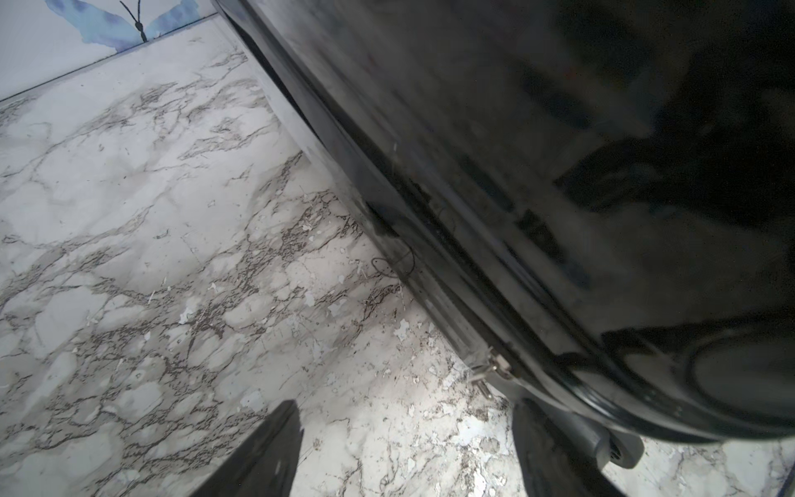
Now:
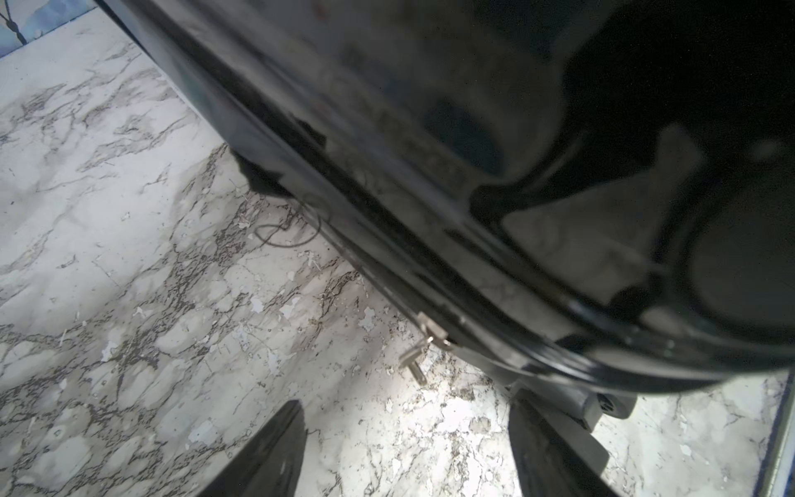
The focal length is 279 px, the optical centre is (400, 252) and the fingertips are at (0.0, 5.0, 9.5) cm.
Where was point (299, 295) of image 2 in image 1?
[346, 298]
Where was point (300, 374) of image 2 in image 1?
[338, 367]
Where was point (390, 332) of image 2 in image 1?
[420, 345]
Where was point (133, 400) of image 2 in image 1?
[200, 361]
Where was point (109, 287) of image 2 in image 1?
[192, 262]
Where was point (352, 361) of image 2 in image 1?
[384, 365]
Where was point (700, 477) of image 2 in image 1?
out of view
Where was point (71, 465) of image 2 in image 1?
[146, 405]
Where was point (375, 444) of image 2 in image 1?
[395, 441]
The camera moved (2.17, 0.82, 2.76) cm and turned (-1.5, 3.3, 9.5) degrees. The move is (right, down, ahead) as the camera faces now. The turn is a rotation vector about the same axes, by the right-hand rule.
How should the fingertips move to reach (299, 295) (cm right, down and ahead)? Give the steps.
Same point in image 1: (346, 298)
Lens distortion: small
Corrected for the turn = (346, 298) rotated by (1.5, -3.3, -9.5) degrees = (337, 301)
Shift in x = 337 − 299 = 38 px
Pixels from centre = 337 − 400 = -63 px
Depth = (focal length × move right − pixels from centre × move ahead) / shift = (279 × 2.17 − (-63) × 2.76) / 38 = (605.43 − (-173.88)) / 38 = 779.31 / 38 = 20.5 cm
Right of the camera ≈ -7.5 cm
Down from the camera ≈ 3.0 cm
Offset = (right, down, depth) − fingertips = (-7.5, 3.0, 20.5) − (0.0, 5.0, 9.5) = (-7.5, -2.0, 11.0) cm
Between the fingers? no
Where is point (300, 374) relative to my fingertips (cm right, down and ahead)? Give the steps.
Same point in image 1: (338, 367)
Lens distortion: small
Corrected for the turn = (338, 367) rotated by (1.5, -3.3, -9.5) degrees = (341, 370)
Shift in x = 341 − 300 = 41 px
Pixels from centre = 341 − 400 = -59 px
Depth = (focal length × move right − pixels from centre × move ahead) / shift = (279 × 2.17 − (-59) × 2.76) / 41 = (605.43 − (-162.84)) / 41 = 768.27 / 41 = 18.7 cm
Right of the camera ≈ -6.7 cm
Down from the camera ≈ 7.7 cm
Offset = (right, down, depth) − fingertips = (-6.7, 7.7, 18.7) − (0.0, 5.0, 9.5) = (-6.7, 2.7, 9.2) cm
Between the fingers? no
